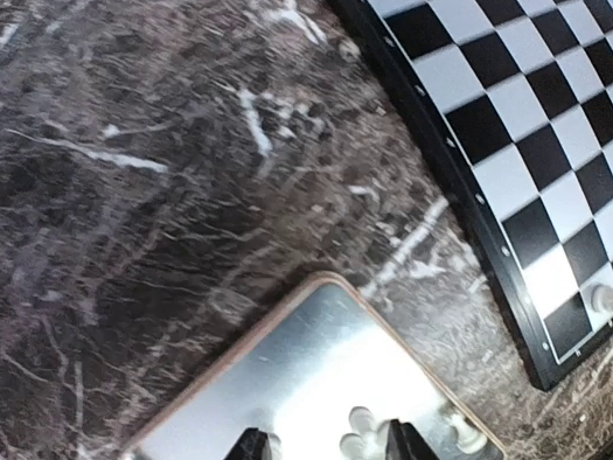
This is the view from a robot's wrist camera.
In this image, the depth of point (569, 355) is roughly 19.6 cm.
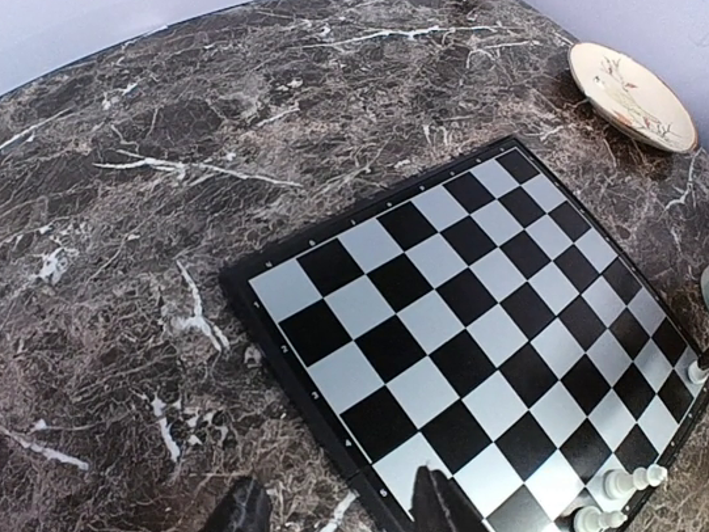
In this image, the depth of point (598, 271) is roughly 31.1 cm.
